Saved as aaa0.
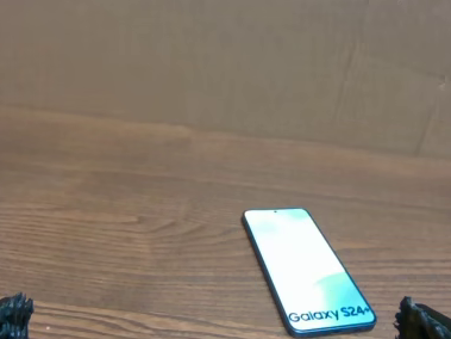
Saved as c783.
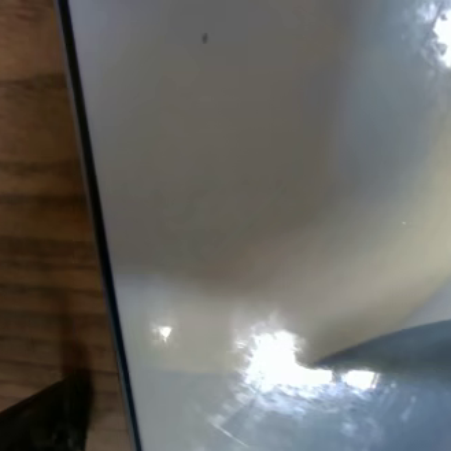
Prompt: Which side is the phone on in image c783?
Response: right

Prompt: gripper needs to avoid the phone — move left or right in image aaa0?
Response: left

